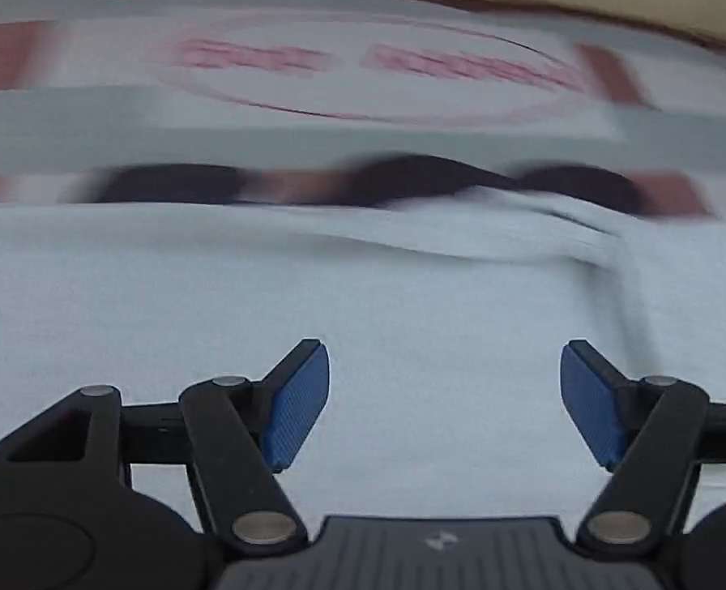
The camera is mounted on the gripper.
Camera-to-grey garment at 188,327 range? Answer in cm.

23.7 centimeters

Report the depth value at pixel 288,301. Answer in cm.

25.1 centimeters

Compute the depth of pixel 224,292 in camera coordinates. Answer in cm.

24.8 centimeters

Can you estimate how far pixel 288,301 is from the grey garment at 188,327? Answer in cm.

4.3 centimeters

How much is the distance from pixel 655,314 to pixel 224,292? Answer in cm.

20.7 centimeters

